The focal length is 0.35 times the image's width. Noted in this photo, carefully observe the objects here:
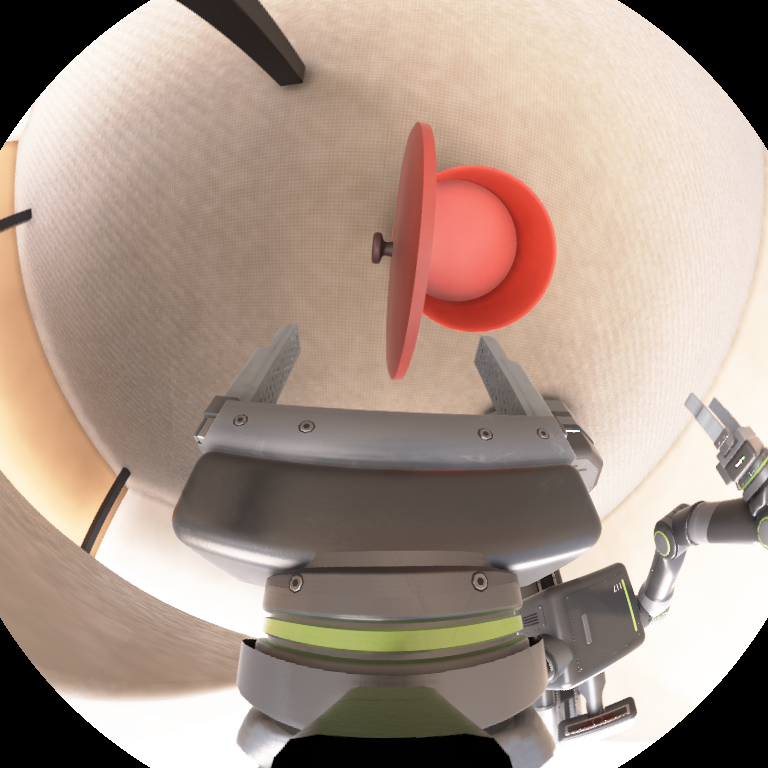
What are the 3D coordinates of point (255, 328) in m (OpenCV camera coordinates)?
(-0.345, -0.149, 0.661)

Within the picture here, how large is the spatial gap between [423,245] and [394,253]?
17.0 cm

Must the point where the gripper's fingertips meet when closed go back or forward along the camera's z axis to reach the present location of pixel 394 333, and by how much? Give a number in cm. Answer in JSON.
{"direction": "forward", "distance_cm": 7.7}

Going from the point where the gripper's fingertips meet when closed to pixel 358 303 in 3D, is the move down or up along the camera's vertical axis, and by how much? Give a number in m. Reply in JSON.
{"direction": "up", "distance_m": 0.167}

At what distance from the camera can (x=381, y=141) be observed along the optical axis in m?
0.40

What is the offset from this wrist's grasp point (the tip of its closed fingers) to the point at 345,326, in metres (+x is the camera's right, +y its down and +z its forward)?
(-0.099, -0.118, 0.500)

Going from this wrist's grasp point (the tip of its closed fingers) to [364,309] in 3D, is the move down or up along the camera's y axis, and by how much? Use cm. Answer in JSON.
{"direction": "up", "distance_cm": 15.4}

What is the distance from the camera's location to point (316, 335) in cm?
67.6

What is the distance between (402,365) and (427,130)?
0.624 ft

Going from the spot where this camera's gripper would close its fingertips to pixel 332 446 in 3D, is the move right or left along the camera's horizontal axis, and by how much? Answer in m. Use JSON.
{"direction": "left", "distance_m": 0.016}

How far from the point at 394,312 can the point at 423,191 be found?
12.8cm

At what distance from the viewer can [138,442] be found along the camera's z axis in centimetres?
100.2

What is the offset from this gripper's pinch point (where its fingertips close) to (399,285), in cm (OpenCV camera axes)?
(1.0, -5.7, 5.4)

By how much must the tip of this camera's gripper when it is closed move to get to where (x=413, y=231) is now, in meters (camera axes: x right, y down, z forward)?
(0.015, -0.068, -0.014)

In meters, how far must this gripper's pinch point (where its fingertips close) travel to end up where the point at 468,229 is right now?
0.50

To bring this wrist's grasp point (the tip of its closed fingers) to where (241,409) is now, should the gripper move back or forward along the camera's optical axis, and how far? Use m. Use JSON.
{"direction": "back", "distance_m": 0.087}

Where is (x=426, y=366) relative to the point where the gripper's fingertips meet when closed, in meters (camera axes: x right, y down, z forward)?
(0.112, -0.022, 0.566)

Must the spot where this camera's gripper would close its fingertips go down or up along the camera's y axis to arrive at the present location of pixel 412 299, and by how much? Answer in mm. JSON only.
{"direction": "up", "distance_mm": 28}

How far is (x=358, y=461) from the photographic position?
0.209 feet

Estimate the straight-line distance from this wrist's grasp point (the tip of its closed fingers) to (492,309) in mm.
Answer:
452
